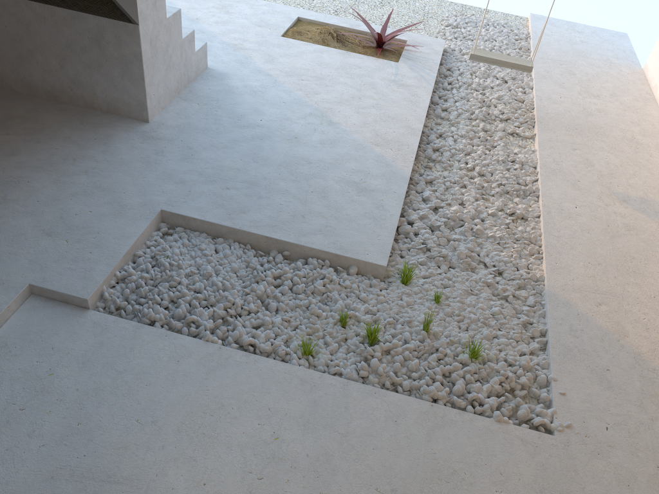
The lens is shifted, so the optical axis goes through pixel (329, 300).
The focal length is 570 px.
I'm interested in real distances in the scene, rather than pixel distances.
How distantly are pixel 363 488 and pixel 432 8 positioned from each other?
5.78 metres

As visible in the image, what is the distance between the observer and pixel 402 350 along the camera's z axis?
2519mm

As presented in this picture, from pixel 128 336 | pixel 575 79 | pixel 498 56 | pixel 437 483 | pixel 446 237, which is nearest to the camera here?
pixel 437 483

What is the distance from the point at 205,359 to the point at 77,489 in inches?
26.7

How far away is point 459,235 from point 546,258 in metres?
0.49

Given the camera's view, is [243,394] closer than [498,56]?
Yes

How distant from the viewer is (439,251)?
3.06 metres

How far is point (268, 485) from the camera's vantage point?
199 centimetres

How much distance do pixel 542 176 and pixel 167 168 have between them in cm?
240

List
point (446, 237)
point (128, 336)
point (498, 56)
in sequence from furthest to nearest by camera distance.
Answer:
1. point (498, 56)
2. point (446, 237)
3. point (128, 336)

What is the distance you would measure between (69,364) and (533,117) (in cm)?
384

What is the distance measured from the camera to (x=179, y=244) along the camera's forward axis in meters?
2.86

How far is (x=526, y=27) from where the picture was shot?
6138 mm

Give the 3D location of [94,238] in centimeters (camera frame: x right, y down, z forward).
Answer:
(-112, -30, 270)

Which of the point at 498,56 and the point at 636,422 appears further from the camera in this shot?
the point at 498,56

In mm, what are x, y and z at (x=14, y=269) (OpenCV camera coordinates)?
(-1383, -138, 2494)

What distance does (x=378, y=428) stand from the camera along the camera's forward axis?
2216 mm

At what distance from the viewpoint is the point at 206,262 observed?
2.80 metres

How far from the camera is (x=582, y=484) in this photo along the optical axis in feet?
7.06

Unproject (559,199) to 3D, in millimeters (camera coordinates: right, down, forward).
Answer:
(1455, -639, 3594)

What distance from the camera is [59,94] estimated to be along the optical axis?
3.53 metres

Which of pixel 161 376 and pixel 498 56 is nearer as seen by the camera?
pixel 161 376

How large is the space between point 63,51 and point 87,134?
498 millimetres
